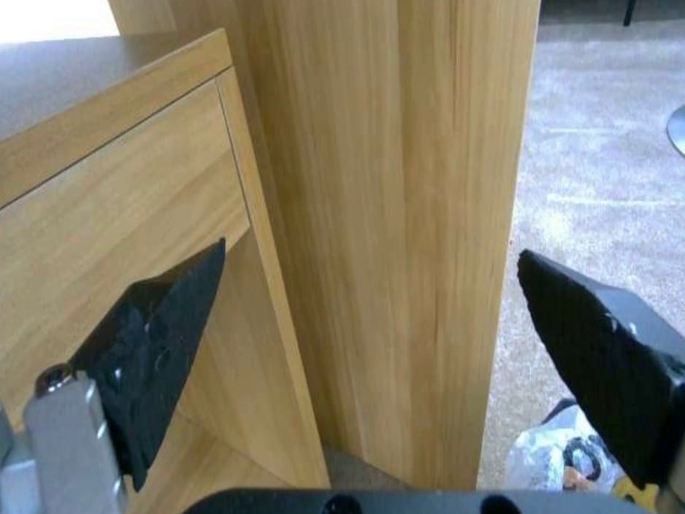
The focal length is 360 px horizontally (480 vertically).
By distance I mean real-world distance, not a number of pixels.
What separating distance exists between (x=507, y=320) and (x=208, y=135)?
622mm

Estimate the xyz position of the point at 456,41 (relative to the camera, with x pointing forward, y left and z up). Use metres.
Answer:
(0.220, -0.070, 0.099)

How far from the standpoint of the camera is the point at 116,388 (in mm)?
69

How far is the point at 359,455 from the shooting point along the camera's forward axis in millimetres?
545

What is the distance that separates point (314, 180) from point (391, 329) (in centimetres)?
14.3

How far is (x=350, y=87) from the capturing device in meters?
0.268

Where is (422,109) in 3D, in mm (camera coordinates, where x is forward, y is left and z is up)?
(250, -56, 77)

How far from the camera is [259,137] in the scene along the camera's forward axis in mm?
336

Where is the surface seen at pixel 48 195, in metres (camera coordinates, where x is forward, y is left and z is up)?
(0.143, 0.119, 0.019)

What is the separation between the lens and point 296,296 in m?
0.430

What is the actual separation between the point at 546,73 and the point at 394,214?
55.77 inches

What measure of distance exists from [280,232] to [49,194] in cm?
25.0

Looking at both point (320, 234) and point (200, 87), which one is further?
point (320, 234)

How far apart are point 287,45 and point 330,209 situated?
11.3cm

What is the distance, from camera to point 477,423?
38.5 cm

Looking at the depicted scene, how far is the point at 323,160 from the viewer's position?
1.032ft

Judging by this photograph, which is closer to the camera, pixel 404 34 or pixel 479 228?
pixel 404 34

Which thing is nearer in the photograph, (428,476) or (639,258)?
(428,476)

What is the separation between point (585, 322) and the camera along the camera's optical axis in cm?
8.9

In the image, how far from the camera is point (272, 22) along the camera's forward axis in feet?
0.901

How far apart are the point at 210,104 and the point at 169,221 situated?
0.184 feet

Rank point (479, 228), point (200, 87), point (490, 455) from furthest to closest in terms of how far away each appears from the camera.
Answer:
point (490, 455), point (479, 228), point (200, 87)

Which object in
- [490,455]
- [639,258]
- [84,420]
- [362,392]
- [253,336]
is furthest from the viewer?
[639,258]
